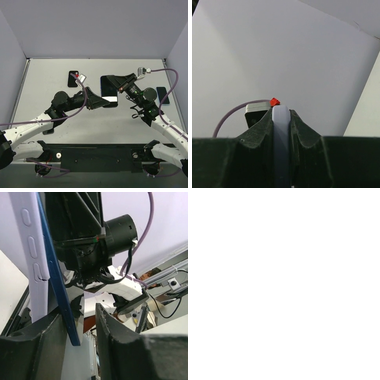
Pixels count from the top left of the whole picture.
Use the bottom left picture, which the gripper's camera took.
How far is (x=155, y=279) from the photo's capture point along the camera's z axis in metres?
0.743

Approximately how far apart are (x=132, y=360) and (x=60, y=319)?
0.072 m

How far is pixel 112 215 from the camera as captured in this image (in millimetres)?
664

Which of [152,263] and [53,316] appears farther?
[152,263]

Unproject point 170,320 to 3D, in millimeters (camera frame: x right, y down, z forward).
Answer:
(1242, 564, 2534)

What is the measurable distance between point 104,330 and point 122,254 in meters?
0.713

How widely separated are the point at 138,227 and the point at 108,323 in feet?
2.318

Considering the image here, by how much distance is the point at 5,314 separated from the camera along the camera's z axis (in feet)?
1.575

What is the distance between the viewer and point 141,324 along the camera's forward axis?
0.674m

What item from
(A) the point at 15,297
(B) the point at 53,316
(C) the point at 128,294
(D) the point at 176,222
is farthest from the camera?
(D) the point at 176,222

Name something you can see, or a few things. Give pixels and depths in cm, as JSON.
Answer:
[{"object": "case", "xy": [33, 250], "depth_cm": 8.3}]

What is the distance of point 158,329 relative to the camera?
2435mm

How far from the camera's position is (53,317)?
0.100 metres

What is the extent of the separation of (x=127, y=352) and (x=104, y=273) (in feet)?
0.918

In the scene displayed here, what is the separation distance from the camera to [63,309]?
0.117m

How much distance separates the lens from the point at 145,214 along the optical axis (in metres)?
0.682

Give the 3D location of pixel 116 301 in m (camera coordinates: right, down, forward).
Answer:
(0.072, 0.051, 0.499)
